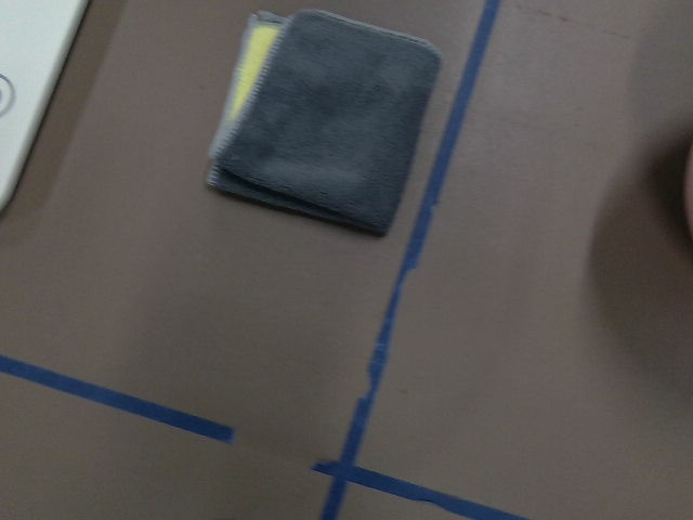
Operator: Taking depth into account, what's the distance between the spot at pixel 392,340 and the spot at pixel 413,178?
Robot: Approximately 106 mm
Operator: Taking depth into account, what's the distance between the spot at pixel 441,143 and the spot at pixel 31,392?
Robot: Approximately 307 mm
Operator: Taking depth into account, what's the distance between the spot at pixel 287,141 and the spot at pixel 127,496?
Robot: Approximately 242 mm
